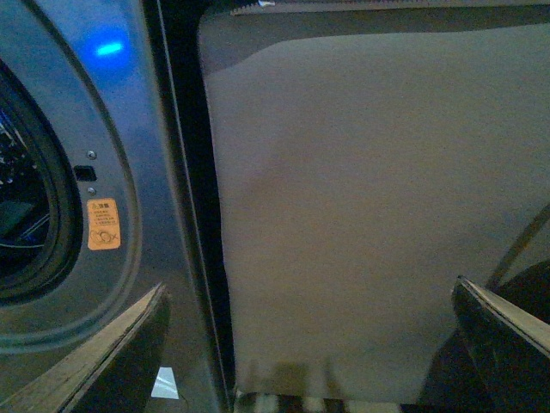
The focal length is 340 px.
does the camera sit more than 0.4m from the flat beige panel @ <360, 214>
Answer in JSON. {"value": false}
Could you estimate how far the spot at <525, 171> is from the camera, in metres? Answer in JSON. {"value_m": 0.296}
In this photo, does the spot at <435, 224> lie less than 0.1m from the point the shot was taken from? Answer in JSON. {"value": false}
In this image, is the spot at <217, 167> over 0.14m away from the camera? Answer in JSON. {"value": true}
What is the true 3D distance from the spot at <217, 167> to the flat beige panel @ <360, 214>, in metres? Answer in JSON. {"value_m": 0.143}
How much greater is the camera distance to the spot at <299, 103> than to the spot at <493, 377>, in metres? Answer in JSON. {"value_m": 0.196}
